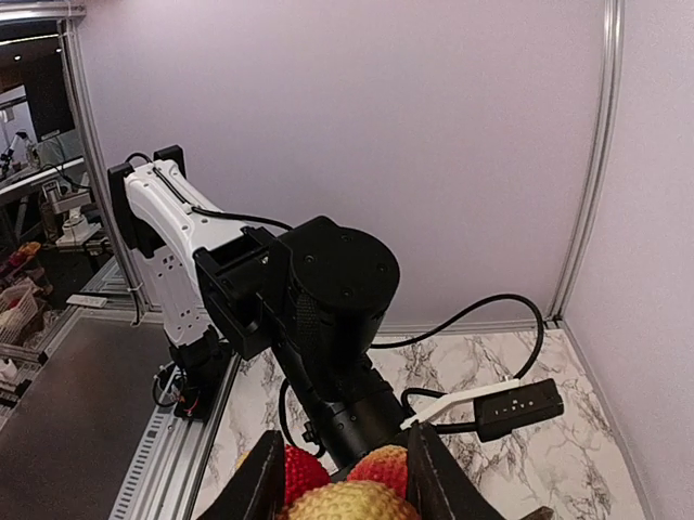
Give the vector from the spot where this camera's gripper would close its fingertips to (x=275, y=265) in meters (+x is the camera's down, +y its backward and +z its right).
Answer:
(-0.047, -0.113, -0.036)

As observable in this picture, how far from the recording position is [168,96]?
59.8 centimetres

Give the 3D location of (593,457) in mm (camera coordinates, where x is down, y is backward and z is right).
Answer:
(334, -458, 425)

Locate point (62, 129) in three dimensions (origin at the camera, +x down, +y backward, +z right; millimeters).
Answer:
(-318, -718, -688)

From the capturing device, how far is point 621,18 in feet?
1.46

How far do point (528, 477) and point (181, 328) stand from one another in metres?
0.59

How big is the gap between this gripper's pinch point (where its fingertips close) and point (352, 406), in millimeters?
122

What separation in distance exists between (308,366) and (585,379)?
2.152ft

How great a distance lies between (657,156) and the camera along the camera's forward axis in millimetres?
437

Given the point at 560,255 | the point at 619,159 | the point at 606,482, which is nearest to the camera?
the point at 606,482

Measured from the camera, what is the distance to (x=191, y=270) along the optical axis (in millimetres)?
283

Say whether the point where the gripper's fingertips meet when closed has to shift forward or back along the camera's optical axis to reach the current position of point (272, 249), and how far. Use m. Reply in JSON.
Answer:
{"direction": "forward", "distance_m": 0.109}

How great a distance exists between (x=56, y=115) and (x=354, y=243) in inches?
36.39

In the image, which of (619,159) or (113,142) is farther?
(113,142)

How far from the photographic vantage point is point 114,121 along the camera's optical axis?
0.62 m

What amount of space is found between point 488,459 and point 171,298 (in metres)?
0.54

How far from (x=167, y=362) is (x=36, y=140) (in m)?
0.65

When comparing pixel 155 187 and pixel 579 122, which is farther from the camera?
pixel 579 122

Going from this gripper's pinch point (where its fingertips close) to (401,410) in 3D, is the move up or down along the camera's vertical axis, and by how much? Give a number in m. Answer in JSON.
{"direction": "down", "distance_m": 0.043}

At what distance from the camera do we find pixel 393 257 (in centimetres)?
20.2

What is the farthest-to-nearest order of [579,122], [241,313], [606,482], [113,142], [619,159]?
1. [113,142]
2. [579,122]
3. [619,159]
4. [606,482]
5. [241,313]

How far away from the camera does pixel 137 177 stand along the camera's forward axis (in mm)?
353

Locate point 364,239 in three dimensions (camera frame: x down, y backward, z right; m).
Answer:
(-0.009, -0.207, 0.015)

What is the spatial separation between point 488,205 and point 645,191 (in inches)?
12.23

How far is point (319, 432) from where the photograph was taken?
21.7 centimetres

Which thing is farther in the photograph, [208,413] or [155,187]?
[208,413]

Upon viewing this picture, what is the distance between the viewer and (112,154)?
0.66 meters
